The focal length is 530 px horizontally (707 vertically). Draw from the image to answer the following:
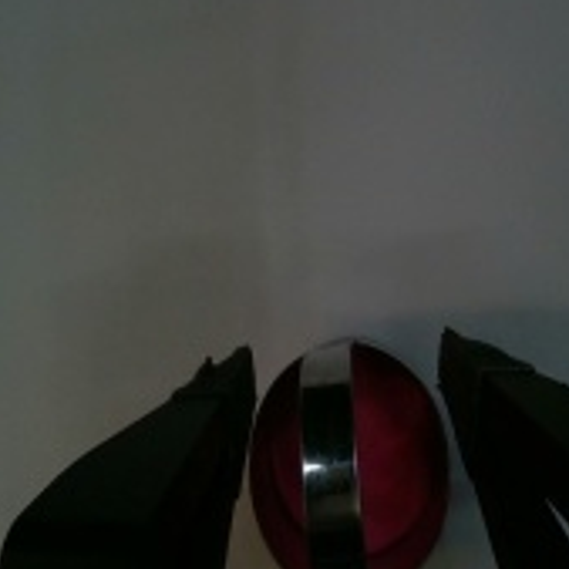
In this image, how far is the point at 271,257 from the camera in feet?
0.579

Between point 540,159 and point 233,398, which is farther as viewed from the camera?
point 540,159

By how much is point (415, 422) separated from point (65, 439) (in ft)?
0.398

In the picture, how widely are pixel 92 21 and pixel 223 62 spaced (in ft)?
0.163

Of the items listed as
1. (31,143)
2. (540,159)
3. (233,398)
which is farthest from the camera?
(31,143)

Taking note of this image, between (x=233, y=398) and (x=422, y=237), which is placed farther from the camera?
(x=422, y=237)

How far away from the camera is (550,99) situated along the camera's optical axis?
0.531ft

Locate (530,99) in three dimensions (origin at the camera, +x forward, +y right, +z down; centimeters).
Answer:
(16.3, 7.8, -4.4)

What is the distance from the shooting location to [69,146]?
0.629 ft

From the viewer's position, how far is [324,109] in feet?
0.575

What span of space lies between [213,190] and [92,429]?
7.5 centimetres

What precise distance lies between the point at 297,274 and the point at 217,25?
2.76 inches

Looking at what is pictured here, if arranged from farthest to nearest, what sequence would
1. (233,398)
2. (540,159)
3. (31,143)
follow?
(31,143), (540,159), (233,398)

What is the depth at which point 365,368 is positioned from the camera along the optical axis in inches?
5.80

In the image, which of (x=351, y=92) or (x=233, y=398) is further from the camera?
(x=351, y=92)

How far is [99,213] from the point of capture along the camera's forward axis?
0.618ft

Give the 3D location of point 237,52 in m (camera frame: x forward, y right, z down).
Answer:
(0.182, -0.016, -0.059)

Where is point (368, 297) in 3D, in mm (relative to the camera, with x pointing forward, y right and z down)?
(170, 27, 3)

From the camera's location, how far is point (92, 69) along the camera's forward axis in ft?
0.628

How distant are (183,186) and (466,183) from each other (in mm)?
94

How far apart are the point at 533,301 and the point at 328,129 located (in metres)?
0.078

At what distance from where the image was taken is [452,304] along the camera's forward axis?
165mm

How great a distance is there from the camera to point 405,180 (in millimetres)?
169
